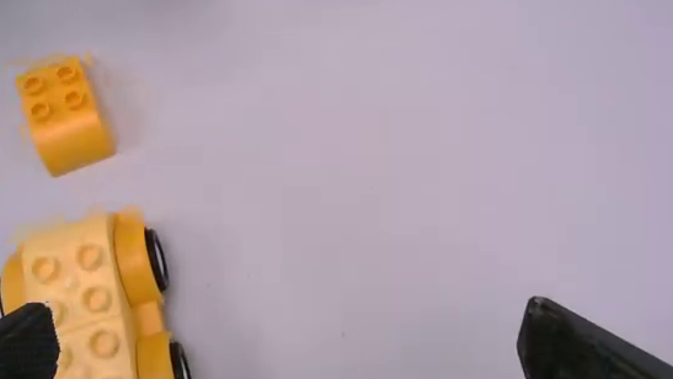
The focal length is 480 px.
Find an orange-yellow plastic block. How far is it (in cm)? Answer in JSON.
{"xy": [69, 132], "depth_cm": 22.7}
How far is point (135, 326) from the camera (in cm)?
18.2
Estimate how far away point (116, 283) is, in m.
0.176
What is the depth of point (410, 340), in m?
0.209
